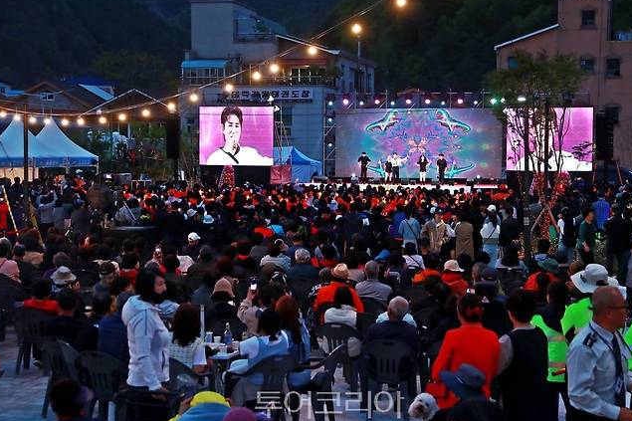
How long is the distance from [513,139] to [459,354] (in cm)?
2331

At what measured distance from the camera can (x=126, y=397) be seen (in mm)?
6133

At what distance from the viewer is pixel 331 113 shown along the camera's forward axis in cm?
4316

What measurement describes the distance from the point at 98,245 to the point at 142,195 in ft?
33.5

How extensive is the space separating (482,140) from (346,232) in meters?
22.2

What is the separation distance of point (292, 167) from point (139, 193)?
16.9 meters

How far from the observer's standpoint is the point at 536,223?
1867 centimetres

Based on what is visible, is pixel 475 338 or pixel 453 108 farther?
pixel 453 108

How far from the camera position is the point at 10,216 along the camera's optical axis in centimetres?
1733

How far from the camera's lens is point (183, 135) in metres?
47.4

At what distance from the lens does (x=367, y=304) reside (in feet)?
31.0

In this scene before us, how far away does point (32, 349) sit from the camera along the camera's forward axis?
1002cm

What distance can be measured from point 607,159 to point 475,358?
863 inches

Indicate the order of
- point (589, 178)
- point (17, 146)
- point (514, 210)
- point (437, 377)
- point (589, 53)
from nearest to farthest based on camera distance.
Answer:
1. point (437, 377)
2. point (514, 210)
3. point (17, 146)
4. point (589, 178)
5. point (589, 53)

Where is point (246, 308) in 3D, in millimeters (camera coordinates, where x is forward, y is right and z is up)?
(8424, -614, -860)

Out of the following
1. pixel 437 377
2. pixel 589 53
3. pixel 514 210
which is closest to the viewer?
pixel 437 377

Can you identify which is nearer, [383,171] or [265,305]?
[265,305]

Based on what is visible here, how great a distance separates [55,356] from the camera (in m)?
7.45

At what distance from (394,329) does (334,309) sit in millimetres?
874

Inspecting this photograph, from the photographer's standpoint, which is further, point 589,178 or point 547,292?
point 589,178

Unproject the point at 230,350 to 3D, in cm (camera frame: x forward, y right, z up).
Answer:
(758, -68, -111)

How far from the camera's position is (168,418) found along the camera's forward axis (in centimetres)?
614

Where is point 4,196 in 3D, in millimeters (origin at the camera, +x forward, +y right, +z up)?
(19273, -6278, 281)
